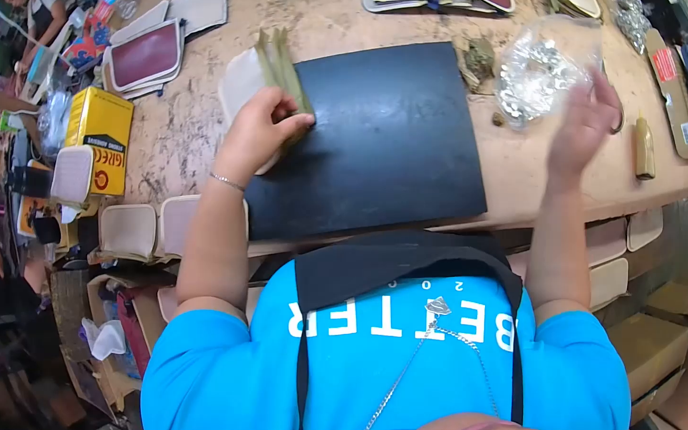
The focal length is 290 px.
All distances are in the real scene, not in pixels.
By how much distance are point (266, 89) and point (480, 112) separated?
33.7cm

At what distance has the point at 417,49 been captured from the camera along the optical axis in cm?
41.8

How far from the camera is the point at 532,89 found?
40.1cm

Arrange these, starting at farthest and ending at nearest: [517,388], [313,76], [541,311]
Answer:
[313,76] > [541,311] > [517,388]

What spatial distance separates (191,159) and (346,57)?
350 mm

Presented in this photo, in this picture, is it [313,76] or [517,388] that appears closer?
[517,388]

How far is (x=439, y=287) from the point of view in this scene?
10.34 inches

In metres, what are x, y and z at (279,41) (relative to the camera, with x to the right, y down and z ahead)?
(-0.125, -0.312, 0.458)

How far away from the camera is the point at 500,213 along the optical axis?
41.6cm

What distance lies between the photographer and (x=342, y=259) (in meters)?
0.30

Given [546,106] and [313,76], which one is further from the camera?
[313,76]

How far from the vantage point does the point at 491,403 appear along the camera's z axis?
0.16 metres

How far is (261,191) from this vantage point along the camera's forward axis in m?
0.46

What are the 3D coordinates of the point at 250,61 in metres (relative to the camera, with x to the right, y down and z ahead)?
(-0.166, -0.258, 0.433)

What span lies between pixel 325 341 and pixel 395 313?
0.217 feet

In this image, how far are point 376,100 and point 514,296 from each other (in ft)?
1.12

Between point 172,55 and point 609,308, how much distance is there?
197.7 centimetres

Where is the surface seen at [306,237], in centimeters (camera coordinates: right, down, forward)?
(-6.0, 3.5, 45.9)

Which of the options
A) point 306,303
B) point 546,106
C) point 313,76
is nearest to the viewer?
point 306,303

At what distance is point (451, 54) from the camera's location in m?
0.41

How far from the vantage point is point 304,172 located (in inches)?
17.88

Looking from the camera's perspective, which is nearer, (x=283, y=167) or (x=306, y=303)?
(x=306, y=303)

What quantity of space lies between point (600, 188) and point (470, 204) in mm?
288
